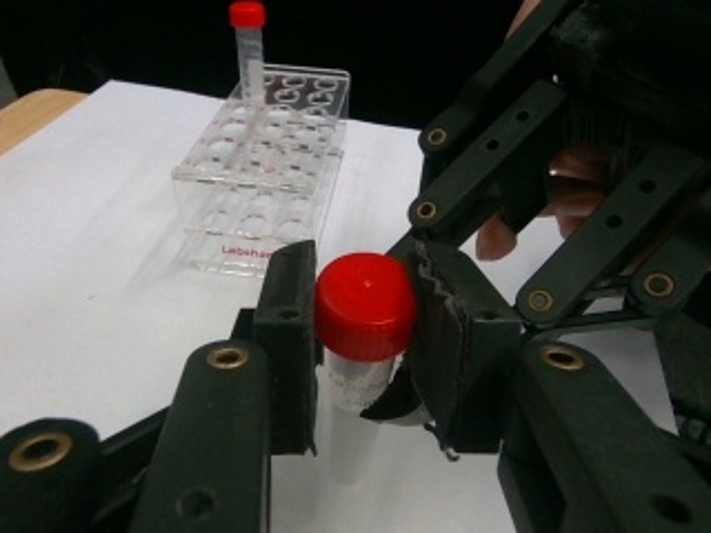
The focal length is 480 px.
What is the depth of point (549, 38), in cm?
12.4
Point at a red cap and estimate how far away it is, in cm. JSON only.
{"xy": [363, 285], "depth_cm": 9.0}
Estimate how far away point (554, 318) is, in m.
0.10
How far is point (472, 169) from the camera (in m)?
0.13
